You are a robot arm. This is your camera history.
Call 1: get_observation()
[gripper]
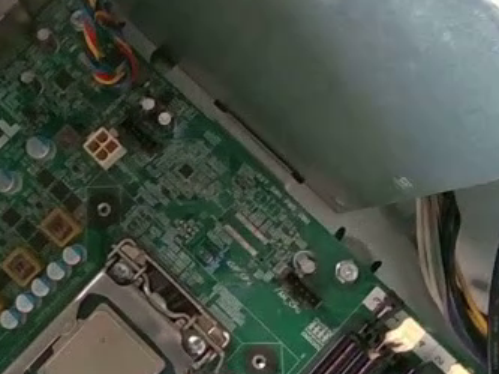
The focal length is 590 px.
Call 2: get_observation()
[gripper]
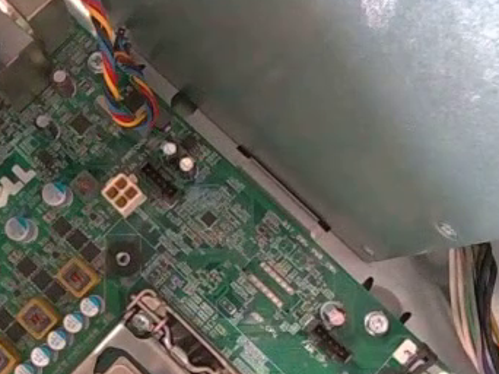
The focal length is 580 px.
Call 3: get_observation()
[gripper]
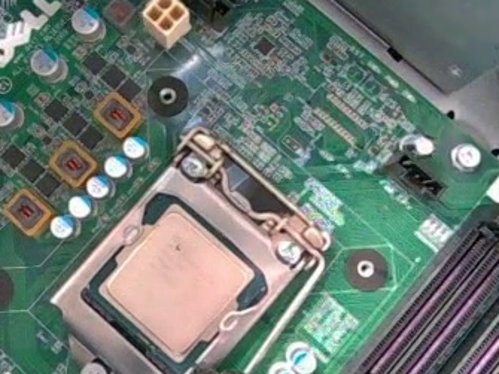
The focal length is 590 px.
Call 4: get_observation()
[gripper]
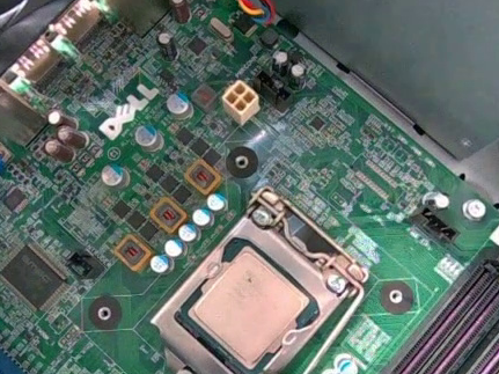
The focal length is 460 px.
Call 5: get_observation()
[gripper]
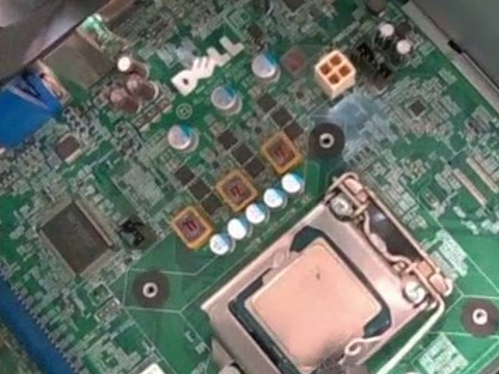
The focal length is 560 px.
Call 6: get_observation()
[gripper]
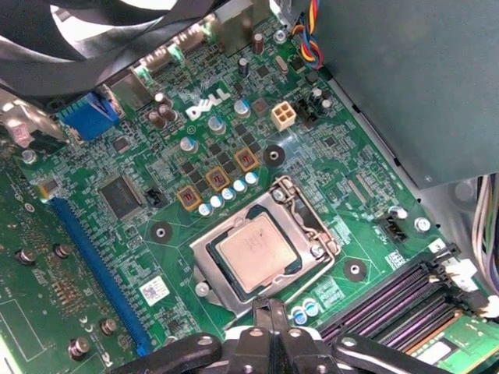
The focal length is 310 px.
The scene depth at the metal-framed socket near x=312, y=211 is 0.167 m.
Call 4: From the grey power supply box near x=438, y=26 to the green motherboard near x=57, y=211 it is 0.145 m.
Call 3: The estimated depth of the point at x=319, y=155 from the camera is 0.176 m.
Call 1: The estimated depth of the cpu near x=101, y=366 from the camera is 0.198 m.
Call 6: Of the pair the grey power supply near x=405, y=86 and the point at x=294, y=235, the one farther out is the point at x=294, y=235.
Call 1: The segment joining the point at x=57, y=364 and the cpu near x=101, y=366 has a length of 0.015 m.
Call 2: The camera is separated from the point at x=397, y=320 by 0.201 m.
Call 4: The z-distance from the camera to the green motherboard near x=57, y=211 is 0.174 m.
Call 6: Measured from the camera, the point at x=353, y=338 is 0.098 m away.
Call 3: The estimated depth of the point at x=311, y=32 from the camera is 0.180 m.
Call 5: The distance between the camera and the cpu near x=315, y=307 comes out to 0.174 m.
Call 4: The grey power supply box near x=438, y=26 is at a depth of 0.133 m.
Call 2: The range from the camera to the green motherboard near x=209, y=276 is 0.198 m.
